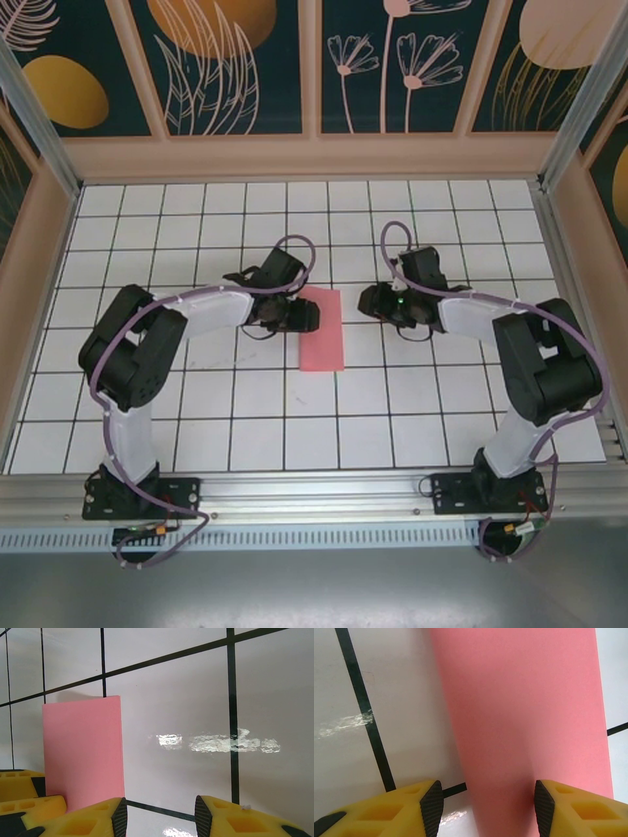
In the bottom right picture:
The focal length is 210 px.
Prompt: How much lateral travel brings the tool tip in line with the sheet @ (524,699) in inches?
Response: 0.6 right

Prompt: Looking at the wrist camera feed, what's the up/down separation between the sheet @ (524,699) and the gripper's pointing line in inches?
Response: 1.4 up

